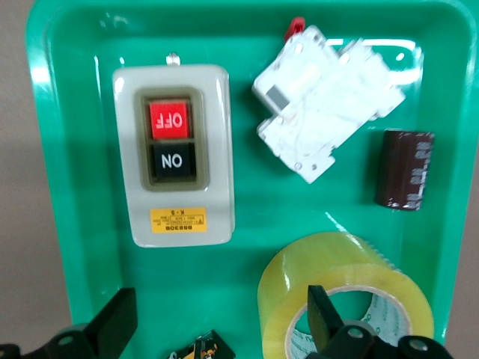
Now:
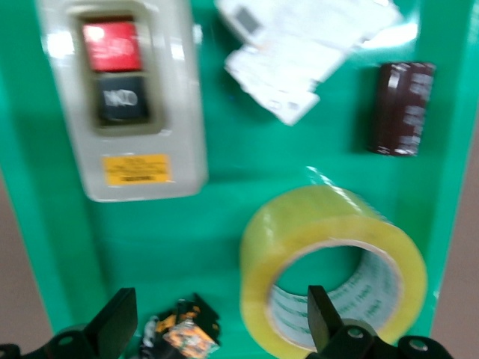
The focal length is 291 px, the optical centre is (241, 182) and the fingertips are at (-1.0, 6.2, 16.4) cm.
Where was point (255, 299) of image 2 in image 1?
[274, 339]
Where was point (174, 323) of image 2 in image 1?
out of view
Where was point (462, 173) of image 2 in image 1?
[462, 226]
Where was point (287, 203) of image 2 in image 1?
[304, 248]
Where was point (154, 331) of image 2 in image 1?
out of view
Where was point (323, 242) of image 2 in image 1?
[338, 287]
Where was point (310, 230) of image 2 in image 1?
[325, 275]
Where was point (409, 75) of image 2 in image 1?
[412, 143]
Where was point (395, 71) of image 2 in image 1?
[400, 139]
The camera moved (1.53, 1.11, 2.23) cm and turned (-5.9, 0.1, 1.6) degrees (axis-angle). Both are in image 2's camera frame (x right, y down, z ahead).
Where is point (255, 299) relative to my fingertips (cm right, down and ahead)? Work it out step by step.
In image 1: (274, 339)
Lens distortion: small
With the camera's turn undone = (274, 339) rotated by (5.9, -0.1, -1.6) degrees = (276, 301)
Parallax in x = 276 - 255 = 21 px
Pixels from centre = 276 - 241 = 35 px
Depth = (focal length * move right - pixels from centre * move ahead) / parallax = (291 * 1.53 - 35 * 2.23) / 21 = (445.23 - 78.05) / 21 = 367.18 / 21 = 17.5 cm
Right of the camera = (x - centre x) * depth / focal length = (255 - 241) * 17.5 / 291 = 0.8 cm
Down from the camera = (y - centre y) * depth / focal length = (299 - 182) * 17.5 / 291 = 7.0 cm
From the fingertips = (right, down, depth) - fingertips = (0.8, 7.0, 17.5) - (-1.0, 6.2, 16.4) = (1.8, 0.8, 1.1) cm
Between the fingers? maybe
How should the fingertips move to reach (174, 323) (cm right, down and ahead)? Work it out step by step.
In image 1: out of view, so can't triangulate
Depth by eye ≈ 20.4 cm
Right of the camera ≈ -4.8 cm
Down from the camera ≈ 10.0 cm
From the fingertips = (right, down, depth) - fingertips = (-4.8, 10.0, 20.4) - (-1.0, 6.2, 16.4) = (-3.8, 3.8, 4.0) cm
Between the fingers? no
